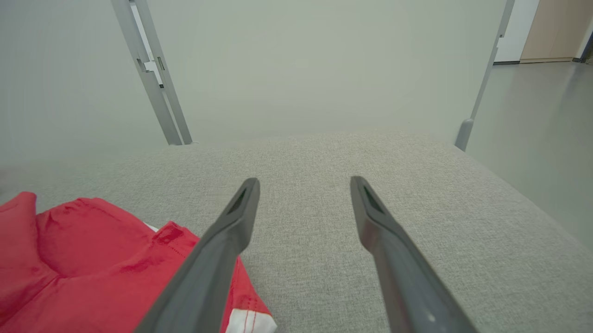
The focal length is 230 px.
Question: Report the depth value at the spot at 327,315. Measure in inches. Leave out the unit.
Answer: 6.7

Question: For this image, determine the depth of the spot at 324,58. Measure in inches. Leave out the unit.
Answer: 25.6

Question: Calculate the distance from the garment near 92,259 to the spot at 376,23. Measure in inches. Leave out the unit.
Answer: 29.3

